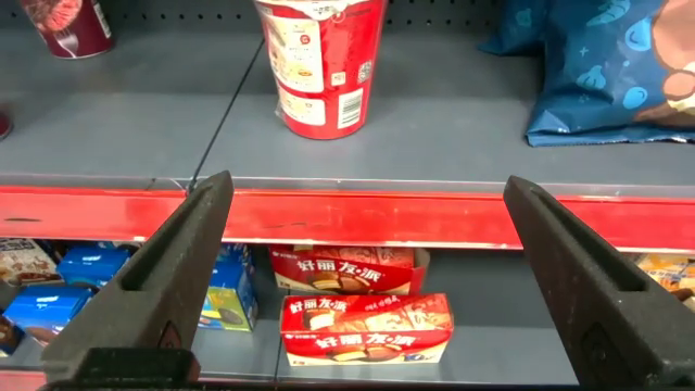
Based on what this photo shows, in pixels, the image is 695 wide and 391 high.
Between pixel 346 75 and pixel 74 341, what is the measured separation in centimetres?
21.9

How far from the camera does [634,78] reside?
0.24m

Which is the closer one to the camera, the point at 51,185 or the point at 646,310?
the point at 646,310

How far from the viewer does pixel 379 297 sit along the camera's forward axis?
50.5cm

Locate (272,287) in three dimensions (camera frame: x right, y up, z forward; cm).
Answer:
(-12.6, -15.4, 60.3)

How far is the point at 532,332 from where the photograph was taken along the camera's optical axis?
57.2 centimetres

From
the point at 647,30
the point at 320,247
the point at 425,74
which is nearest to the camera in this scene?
the point at 647,30

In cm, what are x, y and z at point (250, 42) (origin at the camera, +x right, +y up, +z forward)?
(-11.4, 18.1, 42.2)

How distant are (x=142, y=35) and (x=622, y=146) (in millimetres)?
520

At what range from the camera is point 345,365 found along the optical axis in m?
0.53

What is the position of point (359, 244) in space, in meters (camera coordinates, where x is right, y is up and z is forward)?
(0.009, -0.035, 0.252)

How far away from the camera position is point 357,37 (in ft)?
0.75

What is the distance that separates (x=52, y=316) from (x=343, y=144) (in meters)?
0.45

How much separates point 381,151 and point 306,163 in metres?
0.06

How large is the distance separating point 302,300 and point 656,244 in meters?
0.38

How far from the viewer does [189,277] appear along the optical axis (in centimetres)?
8.8

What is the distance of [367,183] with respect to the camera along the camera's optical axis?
250 mm

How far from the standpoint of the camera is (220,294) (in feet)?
1.60

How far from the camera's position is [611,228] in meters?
0.24

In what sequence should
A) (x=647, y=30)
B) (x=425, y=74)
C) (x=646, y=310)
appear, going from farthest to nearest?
(x=425, y=74) > (x=647, y=30) > (x=646, y=310)

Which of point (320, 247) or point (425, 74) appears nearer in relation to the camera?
point (425, 74)

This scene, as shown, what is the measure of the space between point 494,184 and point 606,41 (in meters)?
0.13

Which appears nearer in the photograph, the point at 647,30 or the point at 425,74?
the point at 647,30
